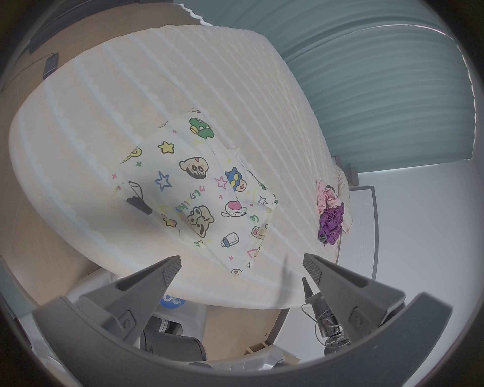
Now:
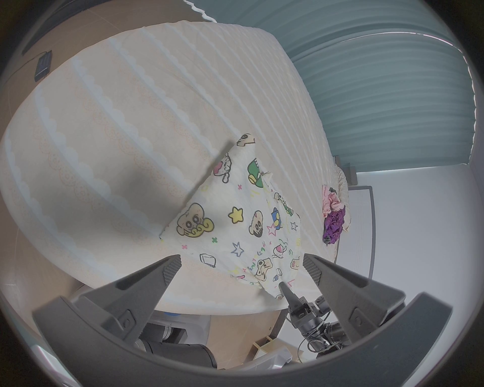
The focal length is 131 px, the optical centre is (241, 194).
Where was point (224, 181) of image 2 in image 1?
moved
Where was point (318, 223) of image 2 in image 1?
[311, 218]
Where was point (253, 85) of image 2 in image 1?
[231, 76]
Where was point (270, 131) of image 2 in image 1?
[246, 116]
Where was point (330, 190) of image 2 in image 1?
[327, 186]
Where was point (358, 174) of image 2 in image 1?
[359, 174]
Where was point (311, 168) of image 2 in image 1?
[301, 159]
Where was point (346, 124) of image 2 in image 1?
[344, 122]
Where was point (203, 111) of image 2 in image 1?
[172, 95]
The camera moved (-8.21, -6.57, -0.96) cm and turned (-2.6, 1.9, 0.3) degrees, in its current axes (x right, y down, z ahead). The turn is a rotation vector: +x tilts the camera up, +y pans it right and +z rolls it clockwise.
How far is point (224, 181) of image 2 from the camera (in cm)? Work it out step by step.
Match in image 1: it moved, so can't triangulate
Estimated depth: about 17.7 cm
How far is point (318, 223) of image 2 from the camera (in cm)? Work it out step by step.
Match in image 1: (311, 218)
Lens distortion: too large to triangulate
Estimated depth: about 64.9 cm
